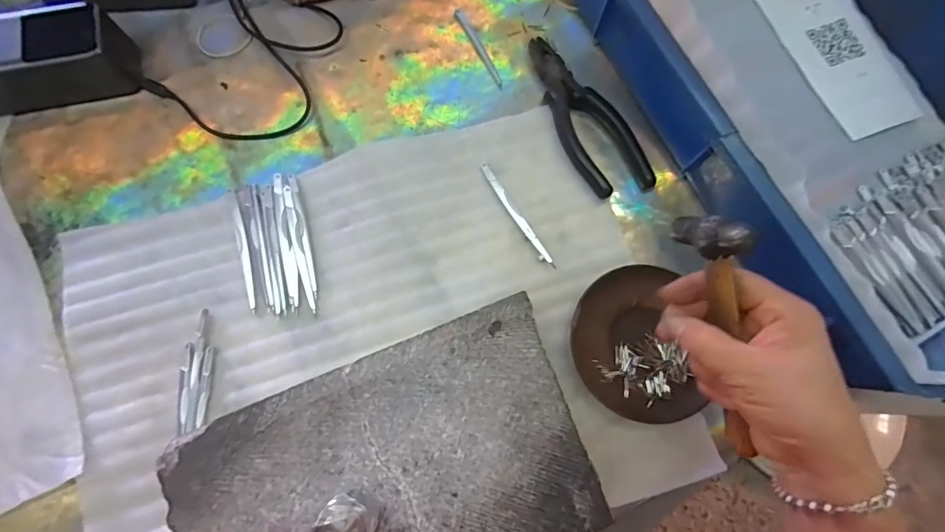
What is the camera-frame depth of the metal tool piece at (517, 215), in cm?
37.2
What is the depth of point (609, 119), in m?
0.381
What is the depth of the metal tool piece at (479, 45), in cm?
41.0
